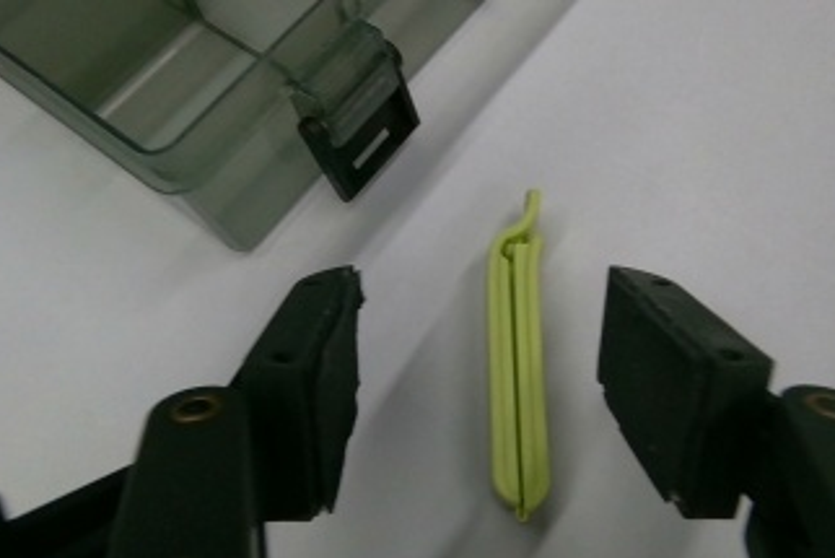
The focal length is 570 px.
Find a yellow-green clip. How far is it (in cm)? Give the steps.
Location: (517, 395)
Endpoints: (513, 227), (522, 520)
Apparent size = √((522 - 513)² + (520 - 227)²) = 293 px
Actual size ≈ 5.8 cm
Depth = focal length × actual size / apparent size = 570 × 5.8 / 293 = 11.3 cm
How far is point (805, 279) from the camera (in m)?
0.12
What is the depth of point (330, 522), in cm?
11.1
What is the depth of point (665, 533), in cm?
10.7
